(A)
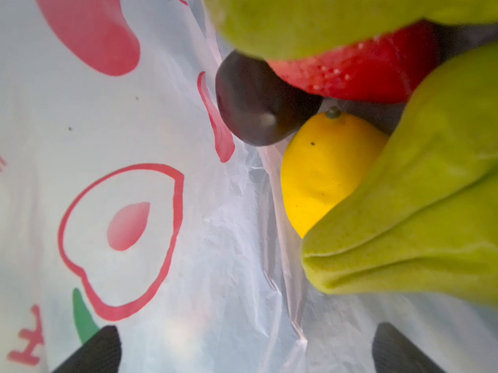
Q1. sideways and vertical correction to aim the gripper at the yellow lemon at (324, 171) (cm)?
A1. 3.8 centimeters to the right; 4.1 centimeters up

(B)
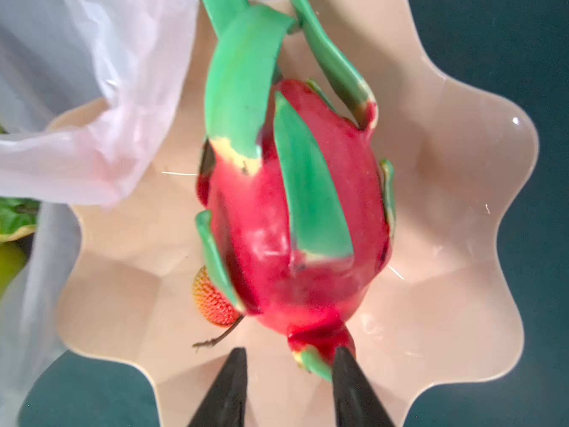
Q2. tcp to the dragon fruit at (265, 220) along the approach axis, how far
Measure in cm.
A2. 2.2 centimeters

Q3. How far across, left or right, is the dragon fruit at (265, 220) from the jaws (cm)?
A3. 0.4 centimeters to the left

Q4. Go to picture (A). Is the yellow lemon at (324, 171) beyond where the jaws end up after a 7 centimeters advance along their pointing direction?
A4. no

